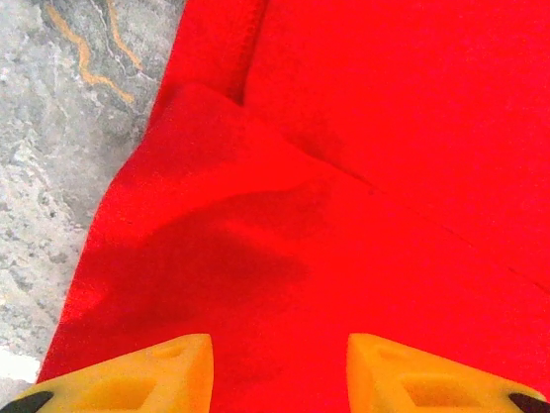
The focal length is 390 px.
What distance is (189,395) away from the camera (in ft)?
0.237

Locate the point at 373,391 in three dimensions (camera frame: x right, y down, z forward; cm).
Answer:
(1.8, 3.3, 6.9)

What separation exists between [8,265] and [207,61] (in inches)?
2.84

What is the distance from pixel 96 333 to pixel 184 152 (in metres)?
0.052

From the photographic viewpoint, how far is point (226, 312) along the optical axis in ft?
0.357

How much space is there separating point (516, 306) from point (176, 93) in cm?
13.8

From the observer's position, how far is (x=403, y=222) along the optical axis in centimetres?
12.3

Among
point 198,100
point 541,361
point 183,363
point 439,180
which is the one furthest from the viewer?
point 541,361

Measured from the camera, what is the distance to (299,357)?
0.117 meters

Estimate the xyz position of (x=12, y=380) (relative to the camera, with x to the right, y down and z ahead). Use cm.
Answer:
(-6.8, 4.5, 9.9)

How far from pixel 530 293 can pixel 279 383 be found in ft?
0.326

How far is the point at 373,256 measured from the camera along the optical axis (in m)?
0.121

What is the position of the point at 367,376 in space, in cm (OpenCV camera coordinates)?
(1.8, 3.3, 7.4)

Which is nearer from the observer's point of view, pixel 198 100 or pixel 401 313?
pixel 198 100

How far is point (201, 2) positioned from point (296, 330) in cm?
9.4

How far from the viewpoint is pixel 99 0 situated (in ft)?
0.310

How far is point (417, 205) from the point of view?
0.124 metres

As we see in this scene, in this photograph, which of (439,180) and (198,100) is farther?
(439,180)

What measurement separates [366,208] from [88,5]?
9.1 cm

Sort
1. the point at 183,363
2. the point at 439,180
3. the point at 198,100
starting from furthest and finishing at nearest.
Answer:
the point at 439,180, the point at 198,100, the point at 183,363

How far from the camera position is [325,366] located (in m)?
0.120

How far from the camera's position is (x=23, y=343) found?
0.099 m
